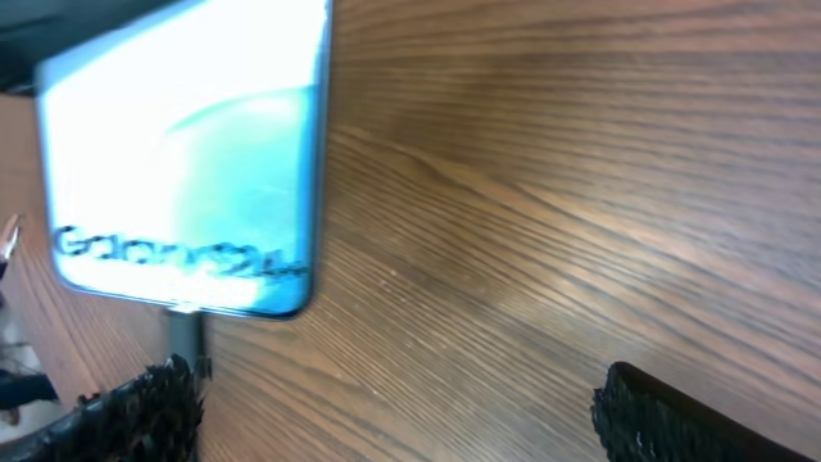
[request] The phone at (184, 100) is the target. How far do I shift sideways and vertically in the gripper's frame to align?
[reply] left 5.2 cm / up 5.8 cm
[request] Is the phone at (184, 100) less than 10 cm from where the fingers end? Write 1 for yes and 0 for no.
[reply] 1
